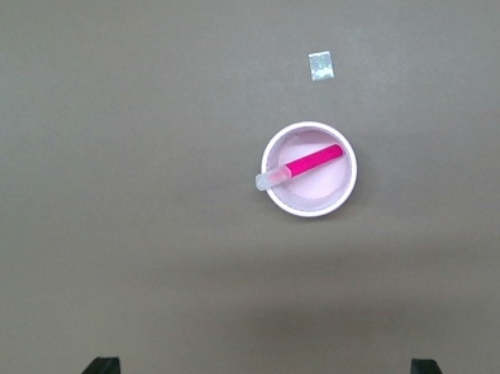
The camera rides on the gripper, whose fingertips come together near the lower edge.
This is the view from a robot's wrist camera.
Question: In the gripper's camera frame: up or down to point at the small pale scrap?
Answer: Up

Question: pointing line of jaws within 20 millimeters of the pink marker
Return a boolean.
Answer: False

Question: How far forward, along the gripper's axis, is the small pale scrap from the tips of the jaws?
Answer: 387 millimeters

